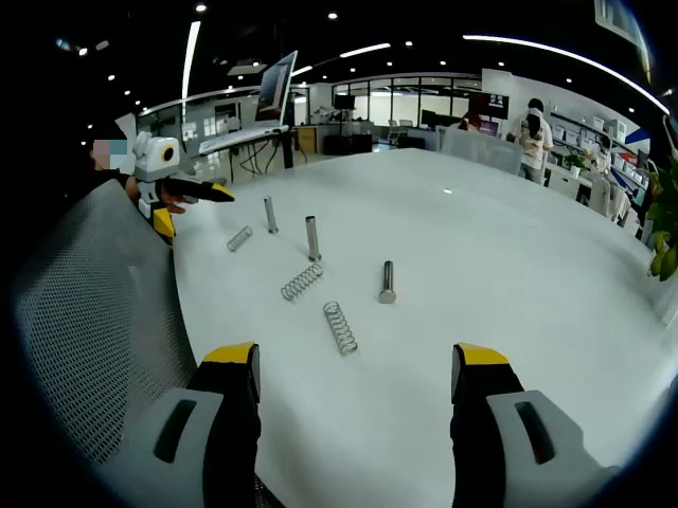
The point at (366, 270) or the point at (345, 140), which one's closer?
the point at (366, 270)
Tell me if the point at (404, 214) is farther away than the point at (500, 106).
no
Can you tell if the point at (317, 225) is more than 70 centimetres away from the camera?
no
